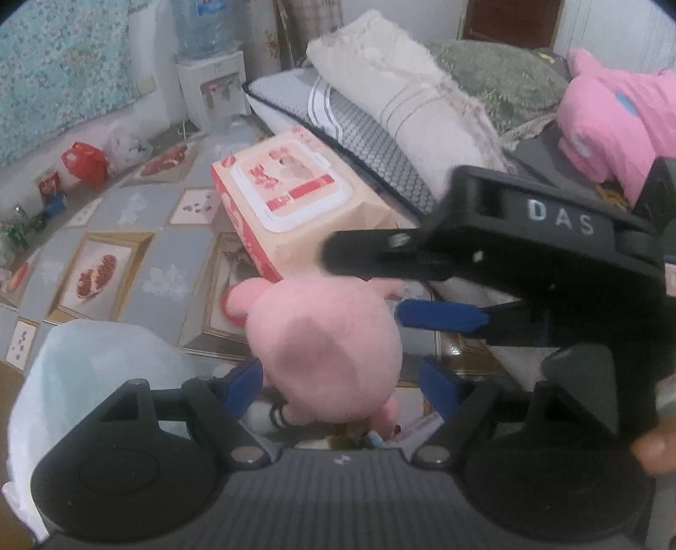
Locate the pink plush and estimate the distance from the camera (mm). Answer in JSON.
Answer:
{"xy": [325, 351], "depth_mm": 160}

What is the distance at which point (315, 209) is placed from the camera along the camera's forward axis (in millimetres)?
241

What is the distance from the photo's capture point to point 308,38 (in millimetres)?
1236

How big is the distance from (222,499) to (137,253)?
1.074ft

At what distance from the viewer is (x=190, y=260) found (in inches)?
11.35

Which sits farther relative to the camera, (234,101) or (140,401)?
(234,101)

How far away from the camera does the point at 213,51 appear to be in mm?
1012

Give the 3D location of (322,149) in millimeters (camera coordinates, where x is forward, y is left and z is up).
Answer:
(275, 17, 131)

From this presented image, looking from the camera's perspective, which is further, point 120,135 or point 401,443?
point 120,135

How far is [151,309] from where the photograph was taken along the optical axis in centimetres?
25.8

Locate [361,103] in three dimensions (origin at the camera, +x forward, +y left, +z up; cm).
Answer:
(34.4, -2.7, 23.3)

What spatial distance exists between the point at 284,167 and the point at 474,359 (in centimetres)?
22.8

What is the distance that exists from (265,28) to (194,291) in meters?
1.495

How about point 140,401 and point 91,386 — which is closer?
point 140,401

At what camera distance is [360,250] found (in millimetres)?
116

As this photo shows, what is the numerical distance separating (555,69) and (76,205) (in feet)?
6.679

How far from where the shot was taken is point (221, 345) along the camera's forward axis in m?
0.242

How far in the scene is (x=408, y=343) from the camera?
0.797 ft
